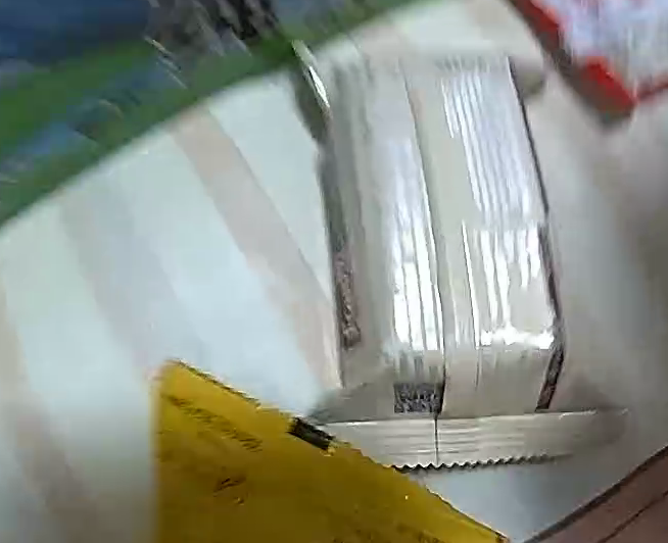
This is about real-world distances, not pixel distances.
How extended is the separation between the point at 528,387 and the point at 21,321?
122 mm

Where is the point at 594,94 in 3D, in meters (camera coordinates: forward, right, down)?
(0.158, 0.072, -0.052)

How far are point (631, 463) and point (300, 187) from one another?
0.336ft

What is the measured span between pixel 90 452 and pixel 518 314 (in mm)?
101

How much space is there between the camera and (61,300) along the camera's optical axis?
0.473 feet

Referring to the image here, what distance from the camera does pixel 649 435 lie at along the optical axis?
133 mm

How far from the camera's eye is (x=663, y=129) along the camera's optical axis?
6.04 inches

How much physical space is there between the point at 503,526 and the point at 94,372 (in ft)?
0.333

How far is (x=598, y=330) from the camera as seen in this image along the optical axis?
0.140m

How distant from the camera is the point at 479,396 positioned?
0.433 ft

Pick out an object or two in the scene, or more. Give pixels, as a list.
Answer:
- clear-wrapped white pack [443, 237]

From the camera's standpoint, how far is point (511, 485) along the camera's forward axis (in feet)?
0.429

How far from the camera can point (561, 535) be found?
0.127 metres

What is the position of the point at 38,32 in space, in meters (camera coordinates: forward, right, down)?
(0.096, -0.048, -0.045)

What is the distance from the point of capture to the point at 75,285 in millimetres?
145
